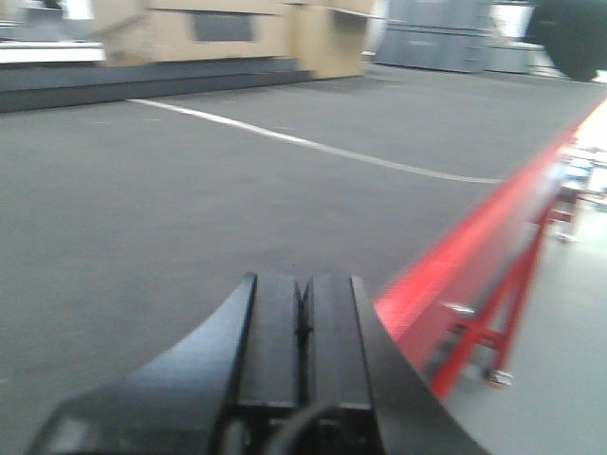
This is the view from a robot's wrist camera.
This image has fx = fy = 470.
Can you tell me whether the point at column 409, row 122 or the point at column 195, row 68 is closer to the camera? The point at column 409, row 122.
Determine whether the point at column 584, row 373 is located at a distance greater than 300 cm from the camera. No.
Please tell me the depth of the point at column 292, row 394 as seen from the camera. No need to be exact. 8 cm.
How much distance lies between the point at column 292, row 394 and the point at column 409, row 122, point to point? No need to be exact. 108 cm.
What's the distance from my viewpoint to the point at column 556, row 326? No need to be exact. 168 cm.
Range to the point at column 296, row 319? No need to be exact. 11 cm.
Judging from the image, how far is the point at column 484, row 159 from the point at column 195, row 68? No need to be exact. 83 cm.
please estimate depth for the point at column 484, row 159
No need to be exact. 82 cm.
